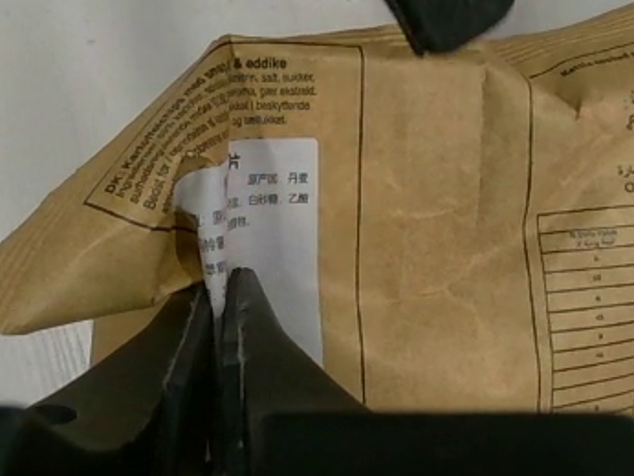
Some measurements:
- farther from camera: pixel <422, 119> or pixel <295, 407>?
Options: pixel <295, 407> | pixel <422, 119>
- pixel <422, 119>
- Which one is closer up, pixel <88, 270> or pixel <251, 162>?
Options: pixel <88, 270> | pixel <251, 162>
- pixel <88, 270>
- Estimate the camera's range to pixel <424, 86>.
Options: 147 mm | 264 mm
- 147 mm
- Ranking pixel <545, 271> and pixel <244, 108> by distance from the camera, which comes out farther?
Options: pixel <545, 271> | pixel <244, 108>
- pixel <545, 271>
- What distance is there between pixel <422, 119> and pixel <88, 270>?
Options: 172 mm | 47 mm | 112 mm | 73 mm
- 73 mm
